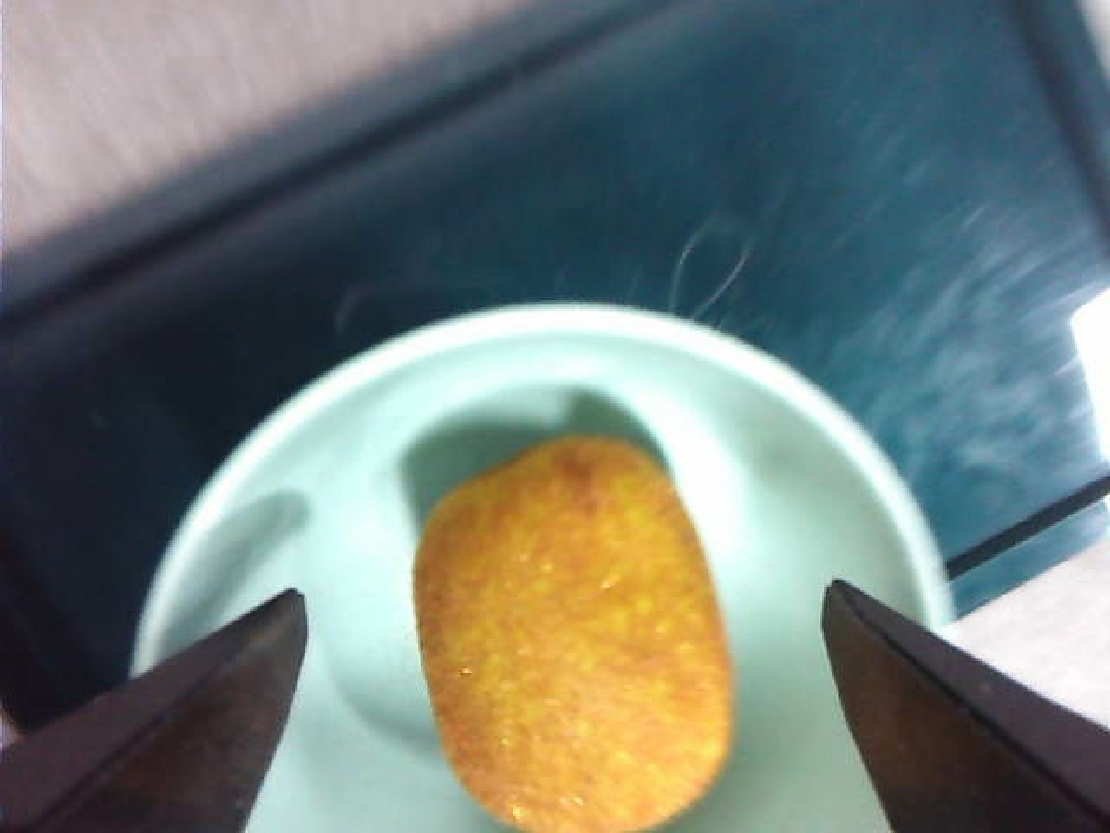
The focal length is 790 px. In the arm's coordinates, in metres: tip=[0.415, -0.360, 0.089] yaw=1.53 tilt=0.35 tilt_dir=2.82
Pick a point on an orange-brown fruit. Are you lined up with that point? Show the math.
Orange-brown fruit: at (576, 651)
Where the gripper would land: (569, 595)
Error right in the image ~ 0.000 m
Error up in the image ~ -0.009 m
Image right, in the arm's axes = (cos(yaw), sin(yaw)) = (cos(1.53), sin(1.53)) = (0.041, 0.999)
Image up, in the arm's axes = (-sin(yaw), cos(yaw)) = (-0.999, 0.041)
Move = error right * image right + error up * image up = 0.000 * (0.041, 0.999) + (-0.009) * (-0.999, 0.041) = (0.009, 0.000) m
Target = tip + move = (0.415, -0.360) + (0.009, 0.000) = (0.424, -0.360) m
Length of the move = sqrt(0.009**2 + 0.000**2) = 0.009 m
Lined up (within 0.02 m)? 0.009 < 0.02, so yes
